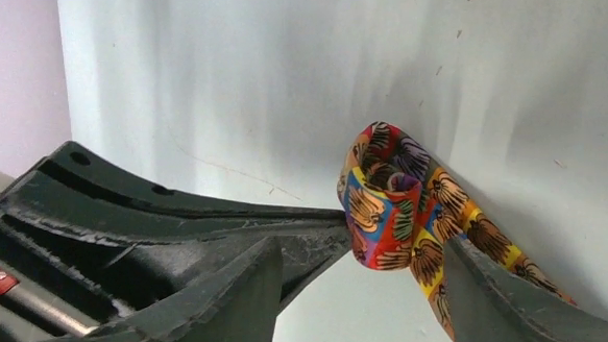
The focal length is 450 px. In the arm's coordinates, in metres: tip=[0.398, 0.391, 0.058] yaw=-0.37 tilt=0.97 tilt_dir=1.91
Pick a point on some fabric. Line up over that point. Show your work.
Fabric: at (409, 208)
Spot straight below the gripper: (408, 231)
Error right in the image: about 0.000 m
Error up in the image: about 0.009 m
Image right, in the arm's axes = (cos(yaw), sin(yaw)) = (cos(-0.37), sin(-0.37)) = (0.932, -0.362)
Image up, in the arm's axes = (-sin(yaw), cos(yaw)) = (0.362, 0.932)
Move = error right * image right + error up * image up = 0.000 * (0.932, -0.362) + 0.009 * (0.362, 0.932) = (0.003, 0.008) m
New position = tip + move = (0.398, 0.391) + (0.003, 0.008) = (0.401, 0.399) m
Length of the move = sqrt(0.003^2 + 0.008^2) = 0.009 m
Lined up already (within 0.02 m)? 0.009 < 0.02, so yes
